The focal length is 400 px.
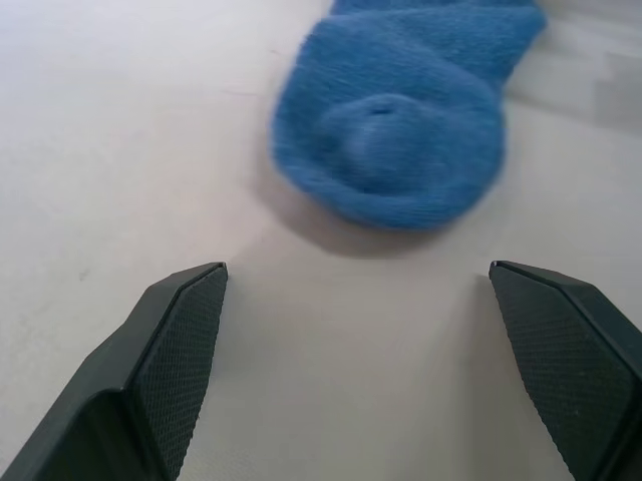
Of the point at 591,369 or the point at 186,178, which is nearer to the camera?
the point at 591,369

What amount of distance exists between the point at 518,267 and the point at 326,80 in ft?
0.249

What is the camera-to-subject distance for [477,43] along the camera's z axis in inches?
5.37

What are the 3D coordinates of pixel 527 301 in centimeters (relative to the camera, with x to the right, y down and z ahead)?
(4.5, 1.3, 8.6)

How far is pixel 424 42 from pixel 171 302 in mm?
117

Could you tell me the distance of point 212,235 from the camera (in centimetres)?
11.2

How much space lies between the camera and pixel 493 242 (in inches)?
4.46

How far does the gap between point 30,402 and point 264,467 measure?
0.192ft

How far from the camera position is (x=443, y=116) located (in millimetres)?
115

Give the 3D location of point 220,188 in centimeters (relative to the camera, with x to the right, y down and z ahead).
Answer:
(-3.1, -1.7, 11.9)

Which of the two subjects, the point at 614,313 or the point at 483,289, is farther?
the point at 483,289

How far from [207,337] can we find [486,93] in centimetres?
11.1

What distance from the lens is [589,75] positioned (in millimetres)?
155

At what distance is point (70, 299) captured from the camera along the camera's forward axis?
10.3 cm

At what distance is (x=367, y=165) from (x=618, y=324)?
64 millimetres

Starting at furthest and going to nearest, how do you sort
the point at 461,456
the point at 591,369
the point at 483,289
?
the point at 483,289 > the point at 461,456 > the point at 591,369

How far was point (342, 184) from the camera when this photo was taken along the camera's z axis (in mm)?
105

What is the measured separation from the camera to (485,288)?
4.25 inches

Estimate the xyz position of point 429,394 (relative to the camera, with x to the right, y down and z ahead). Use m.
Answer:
(0.026, 0.036, 0.094)

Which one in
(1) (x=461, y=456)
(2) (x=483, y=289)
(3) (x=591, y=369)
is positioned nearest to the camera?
(3) (x=591, y=369)

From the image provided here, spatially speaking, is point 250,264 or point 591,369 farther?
point 250,264

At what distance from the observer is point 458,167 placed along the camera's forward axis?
4.24 inches

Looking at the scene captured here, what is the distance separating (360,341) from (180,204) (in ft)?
0.215
